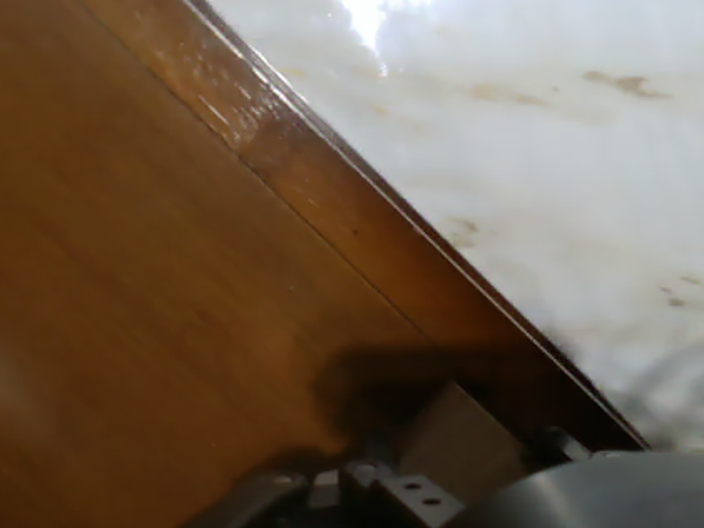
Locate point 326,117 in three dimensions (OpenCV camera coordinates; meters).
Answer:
(-0.016, -0.095, 0.489)

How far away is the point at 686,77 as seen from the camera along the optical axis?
0.483 m

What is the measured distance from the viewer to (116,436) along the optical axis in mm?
240

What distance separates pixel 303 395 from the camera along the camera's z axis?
0.236 metres

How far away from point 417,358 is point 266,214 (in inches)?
2.51

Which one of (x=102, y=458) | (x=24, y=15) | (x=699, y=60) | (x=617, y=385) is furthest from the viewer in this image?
(x=617, y=385)

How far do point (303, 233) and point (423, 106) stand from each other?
28.2 centimetres

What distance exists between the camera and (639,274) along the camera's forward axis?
503 mm

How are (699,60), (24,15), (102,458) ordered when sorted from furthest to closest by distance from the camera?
(699,60), (102,458), (24,15)

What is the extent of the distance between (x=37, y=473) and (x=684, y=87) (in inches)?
16.99

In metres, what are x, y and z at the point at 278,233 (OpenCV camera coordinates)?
(-0.022, -0.009, 0.228)

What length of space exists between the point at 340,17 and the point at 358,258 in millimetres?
295

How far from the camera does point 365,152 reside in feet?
1.615

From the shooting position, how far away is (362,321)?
0.761 feet

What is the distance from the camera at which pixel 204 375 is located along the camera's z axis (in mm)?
236

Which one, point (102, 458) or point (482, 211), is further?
point (482, 211)

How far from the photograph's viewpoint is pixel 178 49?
220mm

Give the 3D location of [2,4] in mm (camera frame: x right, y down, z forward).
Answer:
(-102, -76, 219)

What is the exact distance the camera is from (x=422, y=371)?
0.234 metres

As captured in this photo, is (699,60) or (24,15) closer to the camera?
(24,15)

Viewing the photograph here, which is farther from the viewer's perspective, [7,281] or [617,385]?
[617,385]

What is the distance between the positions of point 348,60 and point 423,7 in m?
0.057

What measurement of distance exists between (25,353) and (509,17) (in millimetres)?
364
